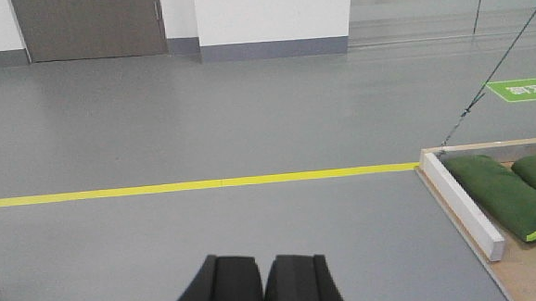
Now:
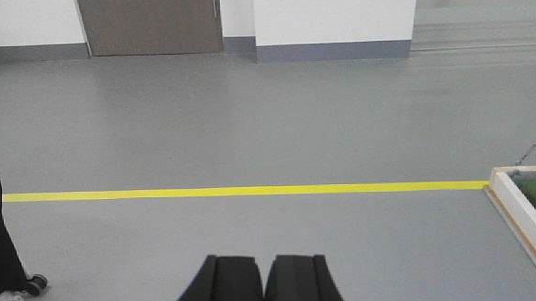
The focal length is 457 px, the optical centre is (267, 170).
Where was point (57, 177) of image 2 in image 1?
[0, 184]
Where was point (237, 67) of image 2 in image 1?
[182, 67]
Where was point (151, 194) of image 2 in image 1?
[99, 195]
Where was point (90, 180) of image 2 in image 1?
[35, 184]
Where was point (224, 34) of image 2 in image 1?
[167, 36]
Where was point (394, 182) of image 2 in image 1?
[335, 169]
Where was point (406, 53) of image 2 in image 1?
[344, 48]
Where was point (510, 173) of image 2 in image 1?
[437, 153]
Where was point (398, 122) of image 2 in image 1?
[338, 114]
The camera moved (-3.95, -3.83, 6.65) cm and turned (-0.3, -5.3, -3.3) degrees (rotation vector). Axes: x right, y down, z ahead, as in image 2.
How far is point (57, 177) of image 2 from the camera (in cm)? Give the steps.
Same point in image 1: (0, 184)
Lens distortion: small
With the camera's turn undone = (0, 184) rotated by (0.3, 5.3, 3.3) degrees = (54, 168)
Disparity in y = 168 - 177 = -9 px, too small to triangulate
Depth ~ 185.3 cm
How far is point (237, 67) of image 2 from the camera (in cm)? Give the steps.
Same point in image 1: (182, 67)
Lens distortion: small
With the camera's turn undone = (182, 67) rotated by (0.3, 5.3, 3.3) degrees = (231, 62)
Disparity in x = 231 - 237 = -6 px, too small to triangulate
Depth ~ 285.2 cm
